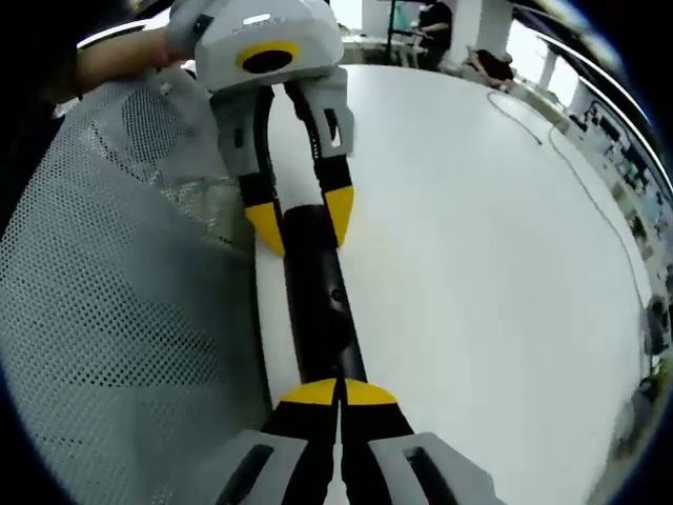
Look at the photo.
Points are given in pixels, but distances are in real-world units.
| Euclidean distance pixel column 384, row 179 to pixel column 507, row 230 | 14.7 centimeters |
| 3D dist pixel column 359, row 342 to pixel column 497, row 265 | 14.7 centimeters |
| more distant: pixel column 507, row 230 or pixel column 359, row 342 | Pixel column 507, row 230 |
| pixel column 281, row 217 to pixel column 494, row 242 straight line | 19.9 centimeters |
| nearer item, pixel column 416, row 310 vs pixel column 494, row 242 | Pixel column 416, row 310 |
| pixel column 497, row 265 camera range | 16.9 centimeters |
